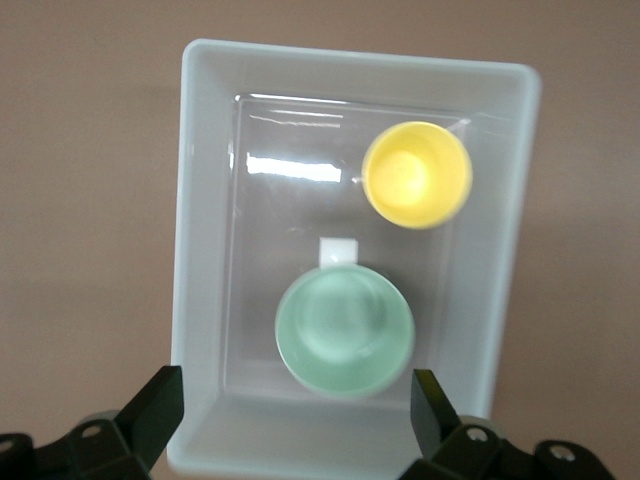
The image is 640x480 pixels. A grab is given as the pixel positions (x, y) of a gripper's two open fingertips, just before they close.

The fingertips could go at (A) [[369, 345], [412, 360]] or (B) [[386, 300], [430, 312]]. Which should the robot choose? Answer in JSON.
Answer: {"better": "A", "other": "off_balance"}

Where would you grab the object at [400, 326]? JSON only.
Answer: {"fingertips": [[382, 329], [419, 327]]}

